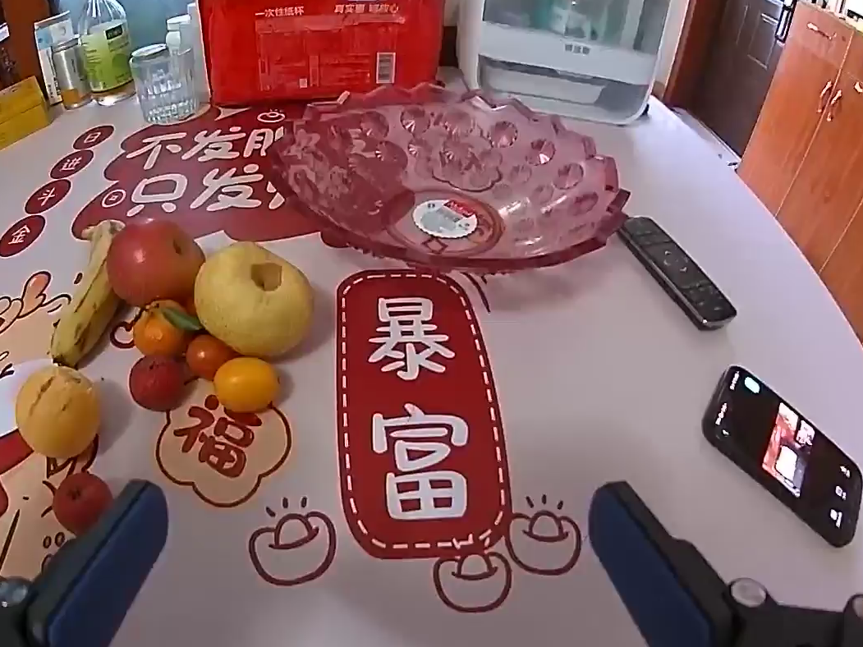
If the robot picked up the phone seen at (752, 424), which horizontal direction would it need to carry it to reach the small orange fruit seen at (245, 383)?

left

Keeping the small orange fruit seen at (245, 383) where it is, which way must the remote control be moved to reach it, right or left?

left

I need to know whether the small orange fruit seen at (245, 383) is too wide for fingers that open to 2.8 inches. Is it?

no

